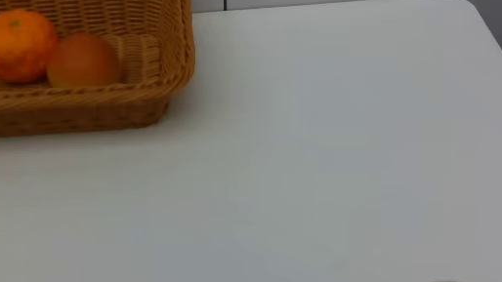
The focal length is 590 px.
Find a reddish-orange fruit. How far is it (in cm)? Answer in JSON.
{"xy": [19, 41], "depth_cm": 54.9}
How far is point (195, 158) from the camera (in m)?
0.521
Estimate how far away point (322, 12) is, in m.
0.664
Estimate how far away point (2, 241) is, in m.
0.473
